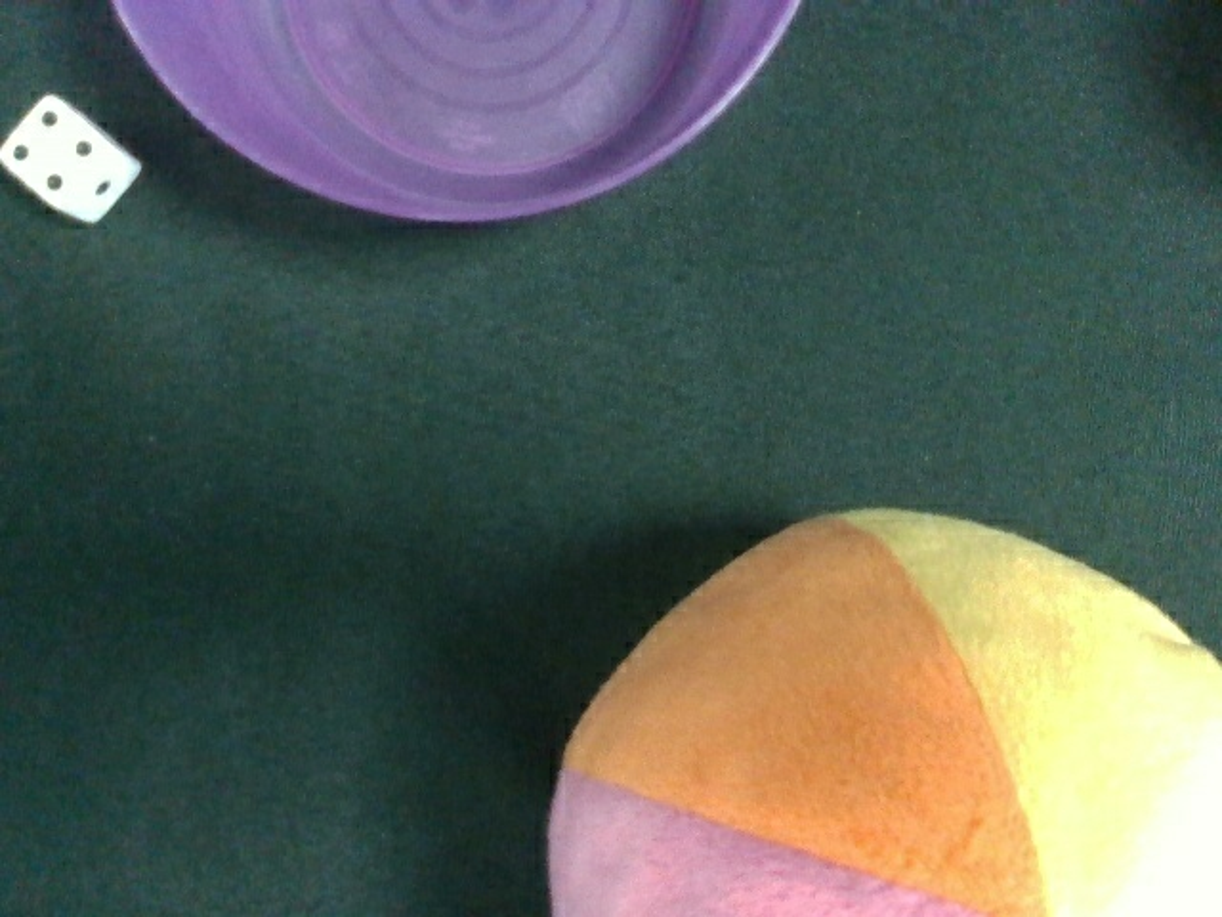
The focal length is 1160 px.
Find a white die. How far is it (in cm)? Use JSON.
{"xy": [71, 159], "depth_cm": 22.0}
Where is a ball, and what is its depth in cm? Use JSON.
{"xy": [900, 746], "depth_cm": 13.8}
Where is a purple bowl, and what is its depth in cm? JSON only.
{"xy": [461, 98], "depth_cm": 22.5}
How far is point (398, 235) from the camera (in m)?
0.229
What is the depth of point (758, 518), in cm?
22.8
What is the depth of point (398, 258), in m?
0.229
